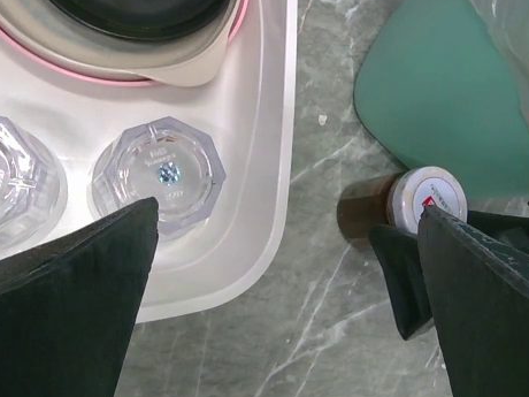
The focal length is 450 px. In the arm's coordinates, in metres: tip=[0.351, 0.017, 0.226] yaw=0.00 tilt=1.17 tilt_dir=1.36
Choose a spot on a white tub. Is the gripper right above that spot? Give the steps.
White tub: pixel (202, 270)
Spot straight below the gripper: (175, 240)
Offset right in the image ≈ 0.016 m
Offset up in the image ≈ -0.021 m
Image right, in the arm's axes = (cos(yaw), sin(yaw)) = (cos(0.00), sin(0.00)) = (1.000, 0.000)
Image up, in the arm's axes = (-sin(yaw), cos(yaw)) = (0.000, 1.000)
Move = offset right × image right + offset up × image up = 0.016 × (1.000, 0.000) + (-0.021) × (0.000, 1.000) = (0.016, -0.021) m
New position = tip + move = (0.351, 0.017) + (0.016, -0.021) = (0.367, -0.004) m
Distance to move = √(0.016² + (-0.021)²) = 0.026 m
Lined up (within 0.02 m)? 0.026 ≥ 0.02, so no
